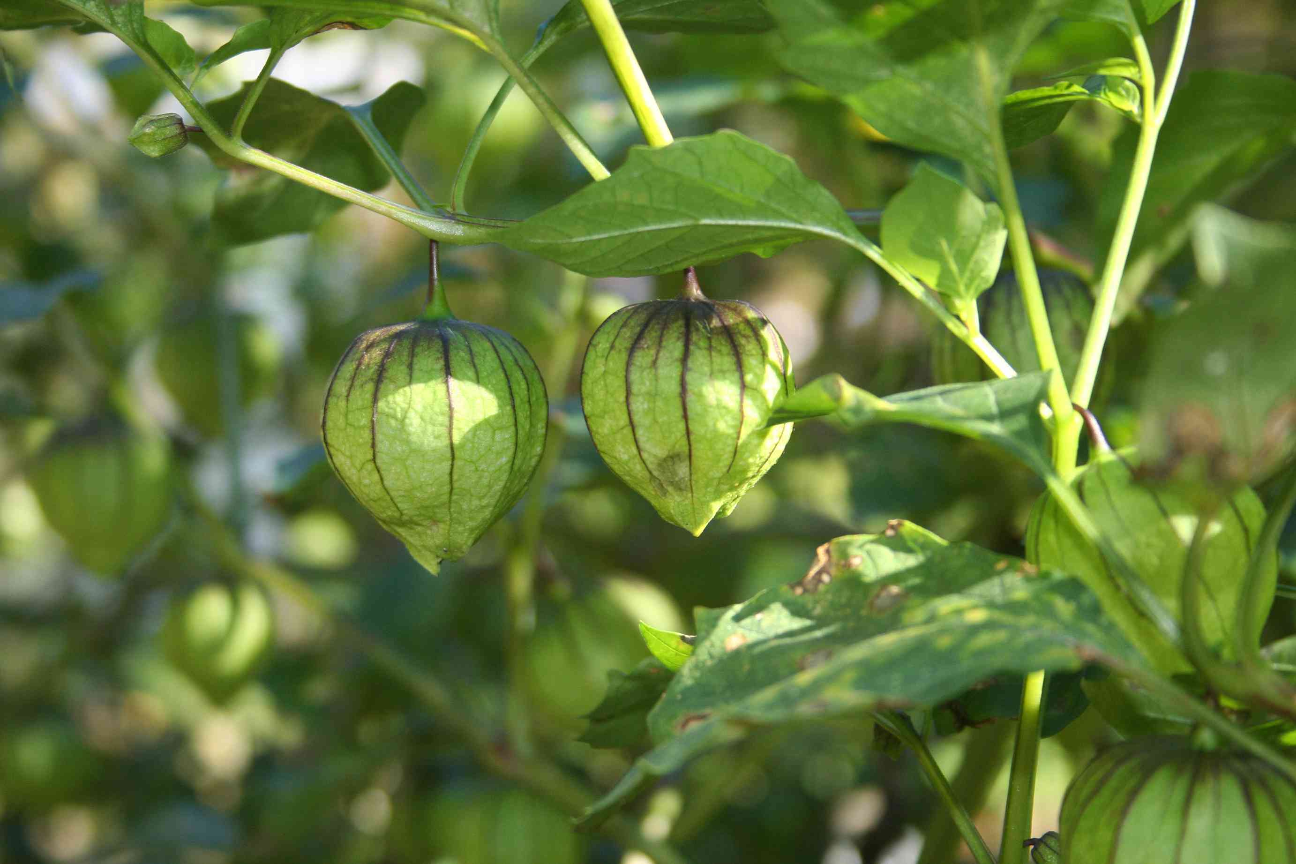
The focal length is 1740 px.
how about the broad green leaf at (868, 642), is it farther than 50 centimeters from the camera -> no
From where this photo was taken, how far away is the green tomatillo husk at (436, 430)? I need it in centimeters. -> 31.6 centimeters
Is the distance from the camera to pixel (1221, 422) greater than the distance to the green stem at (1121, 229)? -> no
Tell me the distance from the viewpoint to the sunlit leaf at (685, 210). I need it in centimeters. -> 28.4 centimeters
